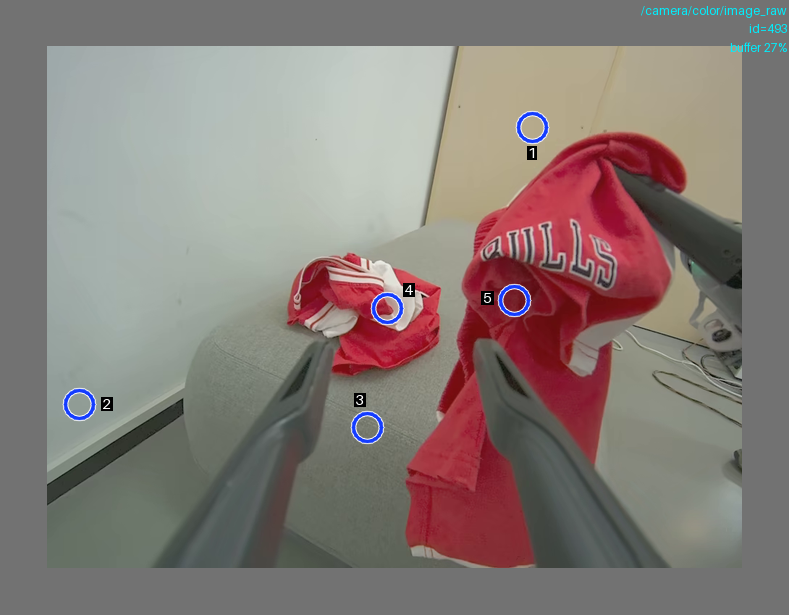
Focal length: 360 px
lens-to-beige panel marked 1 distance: 49.5 inches
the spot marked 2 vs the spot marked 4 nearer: the spot marked 4
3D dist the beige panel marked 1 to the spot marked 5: 52.1 inches
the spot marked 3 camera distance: 15.1 inches
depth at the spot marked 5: 7.0 inches
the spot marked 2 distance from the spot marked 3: 20.1 inches
